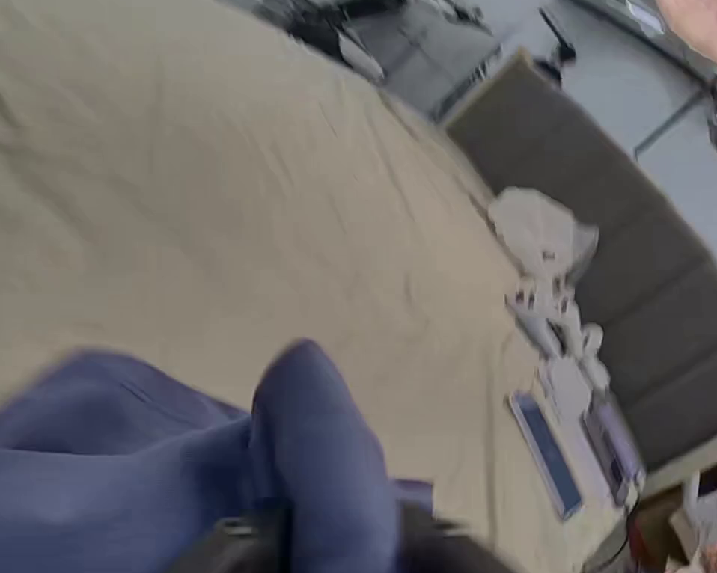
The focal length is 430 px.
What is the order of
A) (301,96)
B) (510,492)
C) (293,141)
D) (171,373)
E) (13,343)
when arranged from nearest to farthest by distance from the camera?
1. (13,343)
2. (171,373)
3. (510,492)
4. (293,141)
5. (301,96)

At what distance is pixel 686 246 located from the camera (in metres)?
0.71

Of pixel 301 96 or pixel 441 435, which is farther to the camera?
pixel 301 96

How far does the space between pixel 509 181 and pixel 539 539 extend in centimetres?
93.1

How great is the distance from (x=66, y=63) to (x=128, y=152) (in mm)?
142

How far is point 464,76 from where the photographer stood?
104.28 inches

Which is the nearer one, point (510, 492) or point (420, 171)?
point (510, 492)

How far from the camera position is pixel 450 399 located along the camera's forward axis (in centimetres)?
35.7

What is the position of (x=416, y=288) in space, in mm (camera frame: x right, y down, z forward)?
(62, 2, 449)

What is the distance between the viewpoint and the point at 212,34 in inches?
22.42

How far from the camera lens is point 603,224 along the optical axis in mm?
850

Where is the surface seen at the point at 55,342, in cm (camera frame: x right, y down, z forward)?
(-14.4, 2.4, 16.7)

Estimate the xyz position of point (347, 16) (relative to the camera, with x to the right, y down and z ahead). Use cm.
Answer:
(-6.0, -173.2, 237.8)

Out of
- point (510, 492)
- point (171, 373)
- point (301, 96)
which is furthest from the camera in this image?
point (301, 96)

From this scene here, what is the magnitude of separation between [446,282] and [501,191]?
66.8cm

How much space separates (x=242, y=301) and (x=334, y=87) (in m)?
0.65

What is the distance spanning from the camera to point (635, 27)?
5.47 metres

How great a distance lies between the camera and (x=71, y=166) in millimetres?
237

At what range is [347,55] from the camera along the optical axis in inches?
93.85

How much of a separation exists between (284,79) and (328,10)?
225.7 centimetres

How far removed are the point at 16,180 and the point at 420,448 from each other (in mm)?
328

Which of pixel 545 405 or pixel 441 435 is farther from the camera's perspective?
pixel 545 405

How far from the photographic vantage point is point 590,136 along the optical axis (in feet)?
2.97
